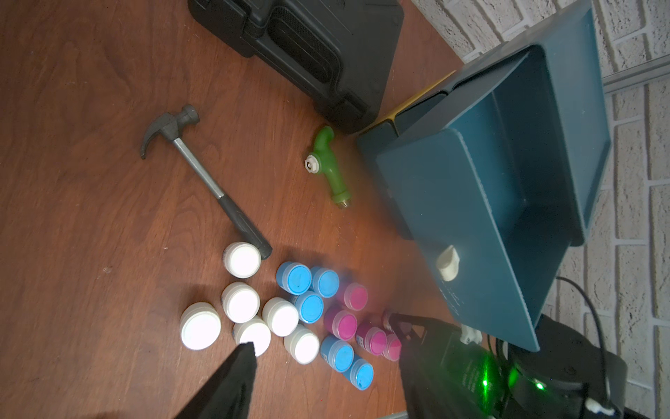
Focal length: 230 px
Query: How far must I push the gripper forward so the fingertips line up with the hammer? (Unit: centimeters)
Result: 17.4 cm.
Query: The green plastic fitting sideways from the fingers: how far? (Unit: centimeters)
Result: Left: 1.3 cm.
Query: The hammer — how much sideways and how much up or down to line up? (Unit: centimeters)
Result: Left: 15.4 cm; up: 5.9 cm.
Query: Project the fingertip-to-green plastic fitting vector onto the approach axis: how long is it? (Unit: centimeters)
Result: 24.1 cm.
